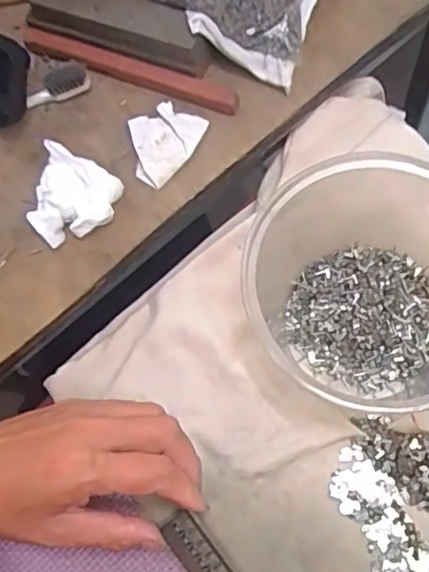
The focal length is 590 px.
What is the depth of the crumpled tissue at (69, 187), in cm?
35.0
